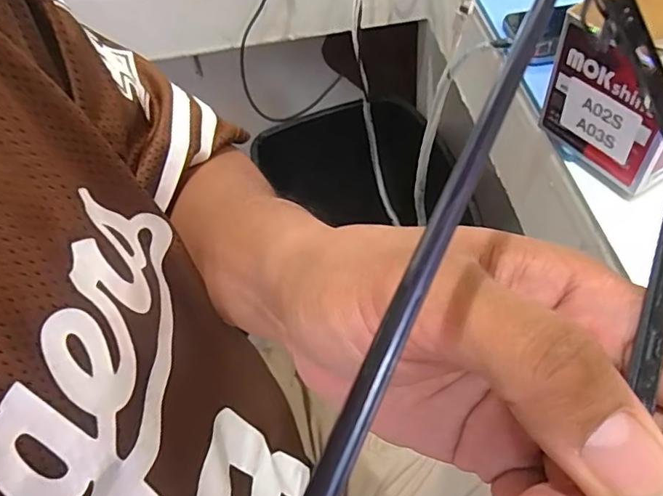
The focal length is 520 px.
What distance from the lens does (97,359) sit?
193mm

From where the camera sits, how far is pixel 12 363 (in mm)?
167

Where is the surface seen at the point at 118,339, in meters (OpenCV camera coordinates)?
(-0.079, 0.035, 0.202)

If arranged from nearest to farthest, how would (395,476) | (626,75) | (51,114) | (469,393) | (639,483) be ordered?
(639,483) → (469,393) → (51,114) → (626,75) → (395,476)

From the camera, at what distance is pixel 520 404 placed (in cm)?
10.1

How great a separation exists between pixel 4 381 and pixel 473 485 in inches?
17.71

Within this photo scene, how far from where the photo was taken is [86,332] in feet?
0.626

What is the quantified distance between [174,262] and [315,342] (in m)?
0.138

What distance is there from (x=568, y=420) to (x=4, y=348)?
160 millimetres

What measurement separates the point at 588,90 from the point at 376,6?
0.450 m

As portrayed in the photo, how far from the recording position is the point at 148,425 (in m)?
0.213

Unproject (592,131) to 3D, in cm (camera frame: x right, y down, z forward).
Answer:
(18.6, -8.2, 35.6)

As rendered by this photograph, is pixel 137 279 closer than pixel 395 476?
Yes

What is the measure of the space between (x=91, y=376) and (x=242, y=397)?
128 millimetres

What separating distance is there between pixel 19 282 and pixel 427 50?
70.2 cm

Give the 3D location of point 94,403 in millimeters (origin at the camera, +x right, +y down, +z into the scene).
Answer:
(-82, 55, 190)

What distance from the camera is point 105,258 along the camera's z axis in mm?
206

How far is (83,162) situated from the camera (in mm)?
219

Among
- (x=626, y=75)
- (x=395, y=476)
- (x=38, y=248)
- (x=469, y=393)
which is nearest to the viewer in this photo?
(x=469, y=393)

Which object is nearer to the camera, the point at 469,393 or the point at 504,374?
the point at 504,374

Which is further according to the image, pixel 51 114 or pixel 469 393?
pixel 51 114

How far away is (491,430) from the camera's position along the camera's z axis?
14.8 cm

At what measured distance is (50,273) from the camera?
0.183 meters
